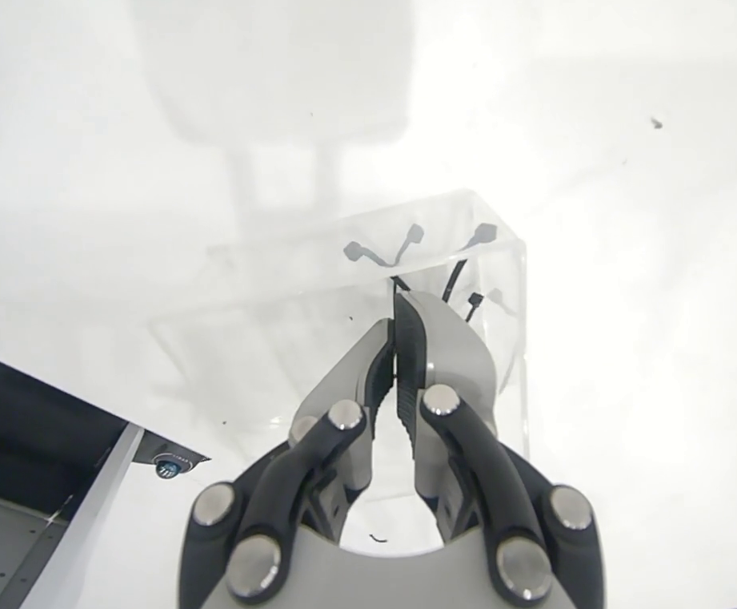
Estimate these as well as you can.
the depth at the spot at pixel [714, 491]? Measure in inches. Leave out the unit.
7.7
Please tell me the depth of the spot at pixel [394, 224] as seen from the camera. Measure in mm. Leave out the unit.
117
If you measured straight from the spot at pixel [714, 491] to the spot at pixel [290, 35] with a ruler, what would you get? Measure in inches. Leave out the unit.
12.2
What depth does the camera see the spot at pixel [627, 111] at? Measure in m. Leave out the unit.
0.099
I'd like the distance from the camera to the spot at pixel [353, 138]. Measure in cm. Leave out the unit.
10.5
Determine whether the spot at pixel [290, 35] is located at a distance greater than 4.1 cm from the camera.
Yes
